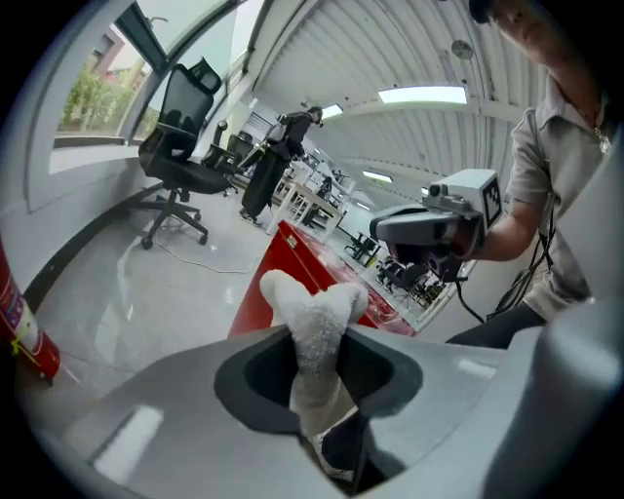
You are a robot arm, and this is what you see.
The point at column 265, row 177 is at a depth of 1.6 metres.
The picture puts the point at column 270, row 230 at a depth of 1.8 metres.
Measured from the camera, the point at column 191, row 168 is 0.7 metres away.
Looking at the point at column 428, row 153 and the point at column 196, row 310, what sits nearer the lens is the point at column 196, row 310.
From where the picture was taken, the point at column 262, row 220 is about 2.2 metres away.
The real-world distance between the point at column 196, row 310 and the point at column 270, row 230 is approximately 1.4 metres.
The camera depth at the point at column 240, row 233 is 1.4 metres.
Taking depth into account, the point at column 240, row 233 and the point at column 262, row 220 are 0.9 metres apart.
